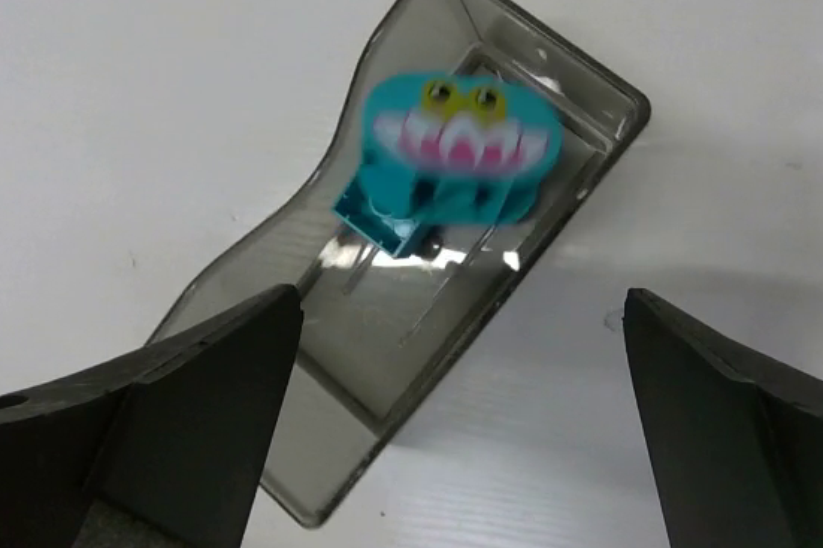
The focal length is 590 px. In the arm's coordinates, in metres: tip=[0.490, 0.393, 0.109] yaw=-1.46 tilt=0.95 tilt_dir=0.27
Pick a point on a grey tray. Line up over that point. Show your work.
Grey tray: pixel (387, 326)
Spot straight below the gripper: (511, 288)
Offset right in the picture ≈ -0.050 m
Offset up in the picture ≈ -0.017 m
Picture right, in the arm's axes = (cos(yaw), sin(yaw)) = (cos(-1.46), sin(-1.46)) = (0.111, -0.994)
Picture up, in the arm's axes = (-sin(yaw), cos(yaw)) = (0.994, 0.111)
Move = offset right · picture right + offset up · picture up = -0.050 · (0.111, -0.994) + (-0.017) · (0.994, 0.111) = (-0.022, 0.048) m
New position = tip + move = (0.490, 0.393) + (-0.022, 0.048) = (0.468, 0.441) m
Distance to move = √((-0.022)² + 0.048²) = 0.053 m
Already lined up (within 0.02 m)? 0.053 ≥ 0.02, so no
